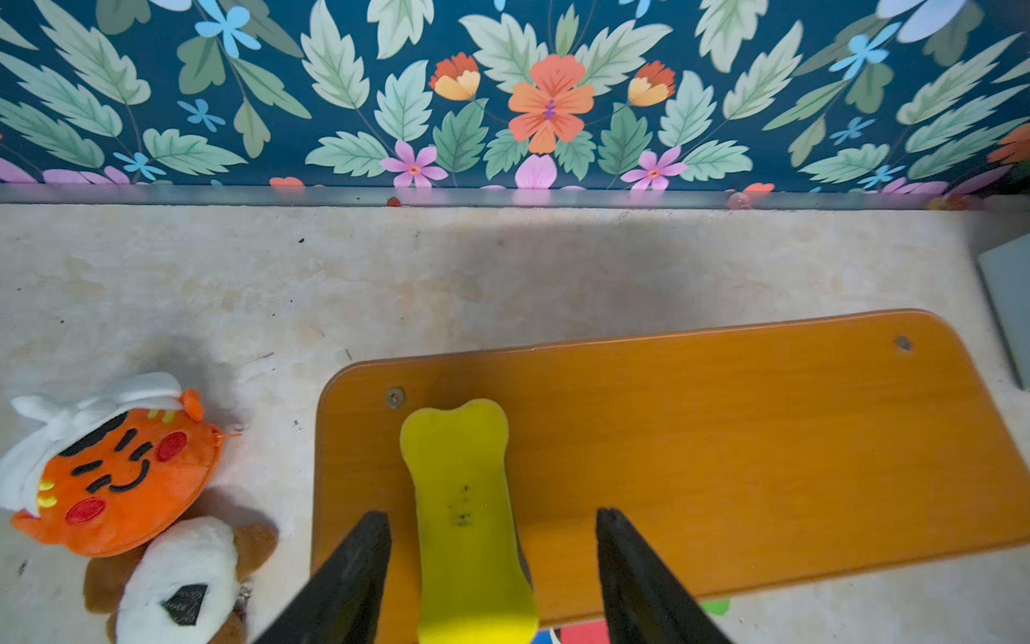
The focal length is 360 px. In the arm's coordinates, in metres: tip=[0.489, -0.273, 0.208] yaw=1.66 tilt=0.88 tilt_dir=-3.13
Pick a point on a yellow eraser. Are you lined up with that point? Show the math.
Yellow eraser: pixel (477, 593)
Spot straight below the gripper: (492, 520)
Gap right in the image ≈ -0.005 m
Gap up in the image ≈ -0.019 m
Image right, in the arm's axes = (cos(yaw), sin(yaw)) = (cos(1.66), sin(1.66)) = (-0.089, 0.996)
Image up, in the arm's axes = (-sin(yaw), cos(yaw)) = (-0.996, -0.089)
Move = gap right × image right + gap up × image up = -0.005 × (-0.089, 0.996) + (-0.019) × (-0.996, -0.089) = (0.019, -0.003) m
Goal = tip + move = (0.489, -0.273) + (0.019, -0.003) = (0.508, -0.276) m
Length of the move = √(0.019² + (-0.003)²) = 0.019 m
Lined up (within 0.02 m)? 0.019 < 0.02, so yes
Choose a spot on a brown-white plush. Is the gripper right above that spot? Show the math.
Brown-white plush: pixel (166, 588)
Spot straight below the gripper: (492, 520)
Gap right in the image ≈ -0.181 m
Gap up in the image ≈ -0.041 m
Image right, in the arm's axes = (cos(yaw), sin(yaw)) = (cos(1.66), sin(1.66)) = (-0.089, 0.996)
Image up, in the arm's axes = (-sin(yaw), cos(yaw)) = (-0.996, -0.089)
Move = gap right × image right + gap up × image up = -0.181 × (-0.089, 0.996) + (-0.041) × (-0.996, -0.089) = (0.057, -0.177) m
Goal = tip + move = (0.489, -0.273) + (0.057, -0.177) = (0.546, -0.450) m
Length of the move = √(0.057² + (-0.177)²) = 0.186 m
Lined up (within 0.02 m)? 0.186 ≥ 0.02, so no
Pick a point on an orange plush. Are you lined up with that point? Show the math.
Orange plush: pixel (102, 479)
Spot straight below the gripper: (492, 520)
Gap right in the image ≈ -0.218 m
Gap up in the image ≈ 0.014 m
Image right, in the arm's axes = (cos(yaw), sin(yaw)) = (cos(1.66), sin(1.66)) = (-0.089, 0.996)
Image up, in the arm's axes = (-sin(yaw), cos(yaw)) = (-0.996, -0.089)
Move = gap right × image right + gap up × image up = -0.218 × (-0.089, 0.996) + 0.014 × (-0.996, -0.089) = (0.005, -0.218) m
Goal = tip + move = (0.489, -0.273) + (0.005, -0.218) = (0.494, -0.491) m
Length of the move = √(0.005² + (-0.218)²) = 0.218 m
Lined up (within 0.02 m)? 0.218 ≥ 0.02, so no
